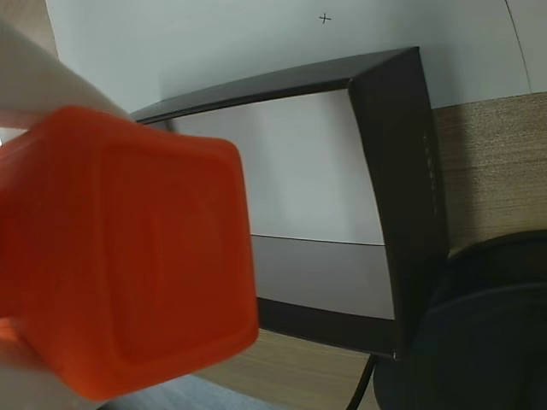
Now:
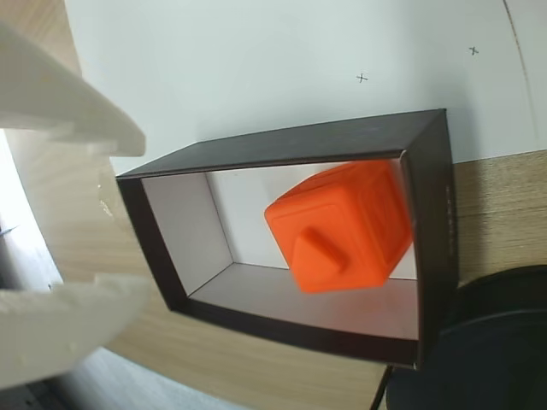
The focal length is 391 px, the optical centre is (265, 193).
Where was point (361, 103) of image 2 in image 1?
[326, 45]
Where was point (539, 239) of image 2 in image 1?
[539, 199]
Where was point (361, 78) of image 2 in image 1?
[324, 18]
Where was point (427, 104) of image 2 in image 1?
[399, 42]
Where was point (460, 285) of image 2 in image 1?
[451, 253]
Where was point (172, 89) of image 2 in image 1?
[137, 49]
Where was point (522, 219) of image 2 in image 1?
[518, 175]
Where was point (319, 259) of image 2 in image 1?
moved
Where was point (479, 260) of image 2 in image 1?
[471, 223]
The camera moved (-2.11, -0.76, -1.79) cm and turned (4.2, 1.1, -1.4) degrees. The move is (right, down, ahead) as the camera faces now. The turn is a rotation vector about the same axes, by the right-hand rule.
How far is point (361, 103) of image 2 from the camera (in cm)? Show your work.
Match in image 1: (326, 45)
Lens distortion: too large to triangulate
Depth by eye ≈ 17.2 cm
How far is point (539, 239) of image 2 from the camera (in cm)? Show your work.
Match in image 1: (539, 199)
Lens distortion: too large to triangulate
Depth by eye ≈ 14.4 cm
